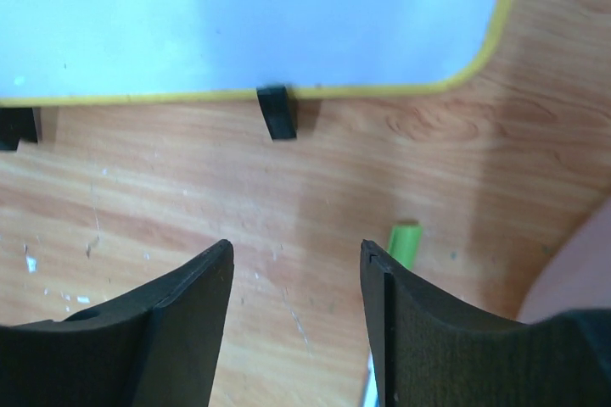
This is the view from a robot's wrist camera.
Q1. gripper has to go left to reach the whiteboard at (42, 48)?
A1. Yes

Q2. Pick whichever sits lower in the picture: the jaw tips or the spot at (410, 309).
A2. The spot at (410, 309)

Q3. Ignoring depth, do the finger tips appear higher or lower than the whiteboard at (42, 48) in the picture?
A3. Lower

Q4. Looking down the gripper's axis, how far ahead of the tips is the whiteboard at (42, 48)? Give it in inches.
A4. 2.7

